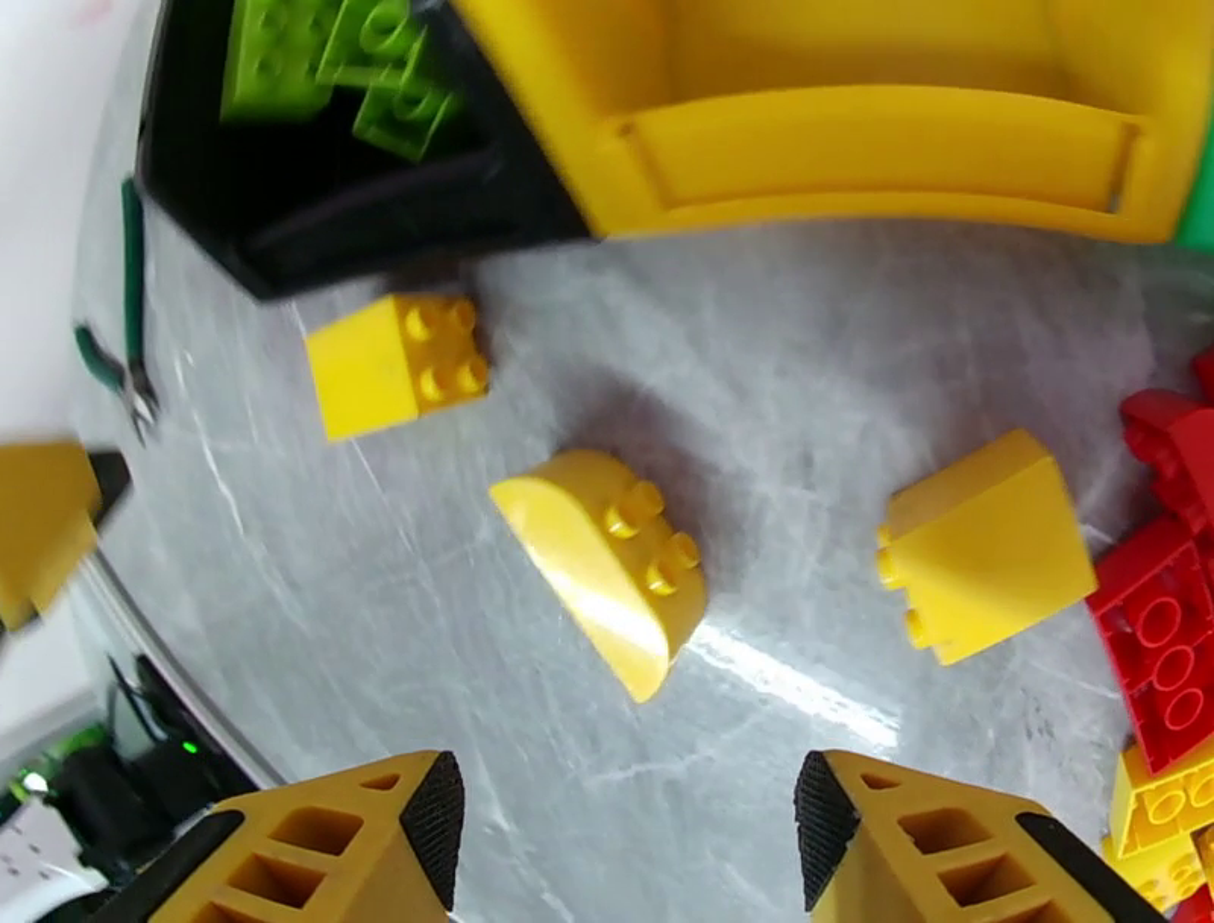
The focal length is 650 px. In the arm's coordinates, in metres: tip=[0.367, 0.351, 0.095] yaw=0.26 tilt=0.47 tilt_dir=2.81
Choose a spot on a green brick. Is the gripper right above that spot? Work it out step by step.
Green brick: pixel (279, 37)
Going straight down, the gripper lands at: (756, 588)
Error right in the picture ≈ -0.119 m
Error up in the picture ≈ 0.158 m
Picture right, in the arm's axes = (cos(yaw), sin(yaw)) = (cos(0.26), sin(0.26)) = (0.966, 0.257)
Picture up, in the arm's axes = (-sin(yaw), cos(yaw)) = (-0.257, 0.966)
Move = error right * picture right + error up * picture up = -0.119 * (0.966, 0.257) + 0.158 * (-0.257, 0.966) = (-0.156, 0.122) m
New position = tip + move = (0.367, 0.351) + (-0.156, 0.122) = (0.211, 0.473) m
Length of the move = sqrt((-0.156)^2 + 0.122^2) = 0.198 m
Lined up (within 0.02 m)? 0.198 >= 0.02, so no
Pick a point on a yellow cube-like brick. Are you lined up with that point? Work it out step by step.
Yellow cube-like brick: pixel (402, 360)
Going straight down, the gripper lands at: (756, 588)
Error right in the picture ≈ -0.083 m
Error up in the picture ≈ 0.060 m
Picture right, in the arm's axes = (cos(yaw), sin(yaw)) = (cos(0.26), sin(0.26)) = (0.966, 0.257)
Picture up, in the arm's axes = (-sin(yaw), cos(yaw)) = (-0.257, 0.966)
Move = error right * picture right + error up * picture up = -0.083 * (0.966, 0.257) + 0.060 * (-0.257, 0.966) = (-0.096, 0.037) m
New position = tip + move = (0.367, 0.351) + (-0.096, 0.037) = (0.271, 0.388) m
Length of the move = sqrt((-0.096)^2 + 0.037^2) = 0.103 m
Lined up (within 0.02 m)? 0.103 >= 0.02, so no
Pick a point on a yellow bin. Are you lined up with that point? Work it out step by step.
Yellow bin: pixel (680, 113)
Going straight down, the gripper lands at: (756, 588)
Error right in the picture ≈ -0.005 m
Error up in the picture ≈ 0.105 m
Picture right, in the arm's axes = (cos(yaw), sin(yaw)) = (cos(0.26), sin(0.26)) = (0.966, 0.257)
Picture up, in the arm's axes = (-sin(yaw), cos(yaw)) = (-0.257, 0.966)
Move = error right * picture right + error up * picture up = -0.005 * (0.966, 0.257) + 0.105 * (-0.257, 0.966) = (-0.032, 0.100) m
New position = tip + move = (0.367, 0.351) + (-0.032, 0.100) = (0.335, 0.451) m
Length of the move = sqrt((-0.032)^2 + 0.100^2) = 0.105 m
Lined up (within 0.02 m)? 0.105 >= 0.02, so no
